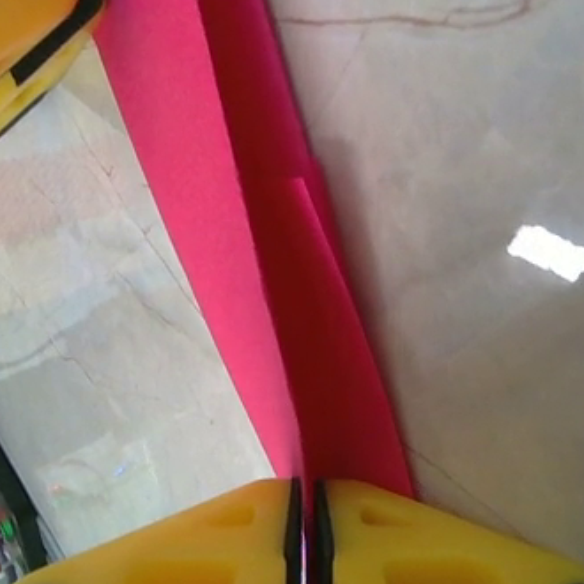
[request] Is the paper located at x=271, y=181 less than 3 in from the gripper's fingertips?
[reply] Yes.
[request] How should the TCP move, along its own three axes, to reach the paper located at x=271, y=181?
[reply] 0.2 in to the left, 1.7 in up, 0.3 in forward.
